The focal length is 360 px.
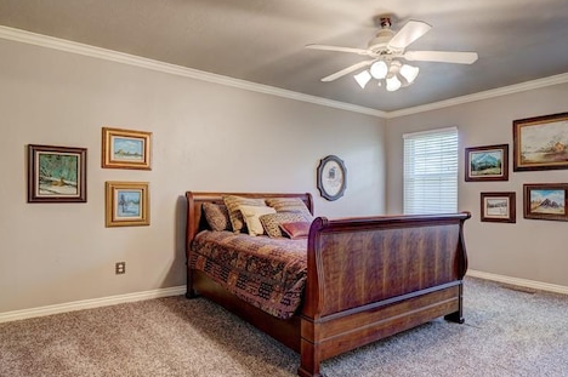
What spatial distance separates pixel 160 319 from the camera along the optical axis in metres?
3.39

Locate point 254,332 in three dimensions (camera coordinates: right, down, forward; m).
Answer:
(-0.23, 1.19, 2.97)

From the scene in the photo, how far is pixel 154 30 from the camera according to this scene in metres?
3.37

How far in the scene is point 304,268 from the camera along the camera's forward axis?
2312 millimetres

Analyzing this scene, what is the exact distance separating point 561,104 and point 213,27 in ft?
12.8

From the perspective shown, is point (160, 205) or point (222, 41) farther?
point (160, 205)

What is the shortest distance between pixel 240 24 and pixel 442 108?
3445mm

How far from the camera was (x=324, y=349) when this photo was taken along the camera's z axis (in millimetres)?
2213

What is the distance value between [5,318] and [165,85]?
266 cm

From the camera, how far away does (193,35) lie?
343cm

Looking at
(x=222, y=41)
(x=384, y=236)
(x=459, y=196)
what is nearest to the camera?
(x=384, y=236)

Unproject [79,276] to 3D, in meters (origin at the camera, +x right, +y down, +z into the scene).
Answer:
(-1.96, 0.87, 3.73)

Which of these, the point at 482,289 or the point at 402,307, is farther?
the point at 482,289

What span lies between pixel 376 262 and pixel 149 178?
2.70m

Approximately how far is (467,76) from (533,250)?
227 cm

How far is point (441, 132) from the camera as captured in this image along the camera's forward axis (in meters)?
5.25

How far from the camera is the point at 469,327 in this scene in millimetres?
2916

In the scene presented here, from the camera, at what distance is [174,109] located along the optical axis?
427cm

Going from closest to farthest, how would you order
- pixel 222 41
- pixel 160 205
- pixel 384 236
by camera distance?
pixel 384 236 → pixel 222 41 → pixel 160 205

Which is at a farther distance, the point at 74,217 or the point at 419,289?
the point at 74,217

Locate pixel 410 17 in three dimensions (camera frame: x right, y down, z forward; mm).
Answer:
(1005, -1341, 2836)

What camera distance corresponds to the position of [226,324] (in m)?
3.20

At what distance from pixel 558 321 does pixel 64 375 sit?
3855 mm
